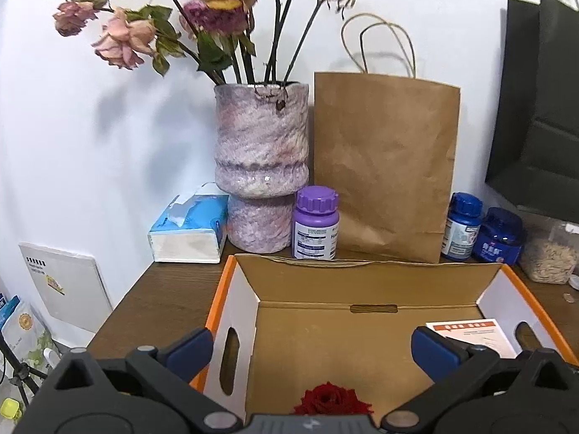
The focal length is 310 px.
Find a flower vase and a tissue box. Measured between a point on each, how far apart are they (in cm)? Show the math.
Flower vase: pixel (262, 122), depth: about 34.6 cm
Tissue box: pixel (190, 231), depth: about 40.0 cm
Offset across the image: about 16.5 cm
Depth offset = 40.0 - 34.6 = 5.4 cm
Total distance = sqrt(offset across the image^2 + depth offset^2) = sqrt(16.5^2 + 5.4^2) = 17.4 cm
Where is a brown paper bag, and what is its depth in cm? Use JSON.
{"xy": [385, 133], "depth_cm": 38.6}
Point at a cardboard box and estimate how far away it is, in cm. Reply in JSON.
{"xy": [292, 327], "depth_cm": 33.4}
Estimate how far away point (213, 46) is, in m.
0.304
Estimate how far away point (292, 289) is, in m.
0.350
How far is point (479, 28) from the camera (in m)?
0.334
